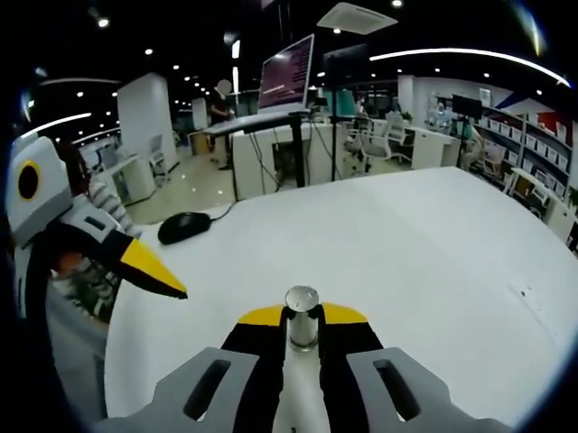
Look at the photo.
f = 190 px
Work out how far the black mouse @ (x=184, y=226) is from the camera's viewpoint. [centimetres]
Approximately 29.8 cm.
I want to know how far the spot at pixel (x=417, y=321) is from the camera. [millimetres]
Approximately 153 mm.
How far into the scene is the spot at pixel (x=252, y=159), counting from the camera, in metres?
Approximately 1.803 m.
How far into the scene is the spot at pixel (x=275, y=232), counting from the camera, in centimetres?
Approximately 30.4 cm.
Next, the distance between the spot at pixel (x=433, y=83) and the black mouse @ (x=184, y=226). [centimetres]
Approximately 638.1 cm.
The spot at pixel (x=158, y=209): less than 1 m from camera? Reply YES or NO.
NO.
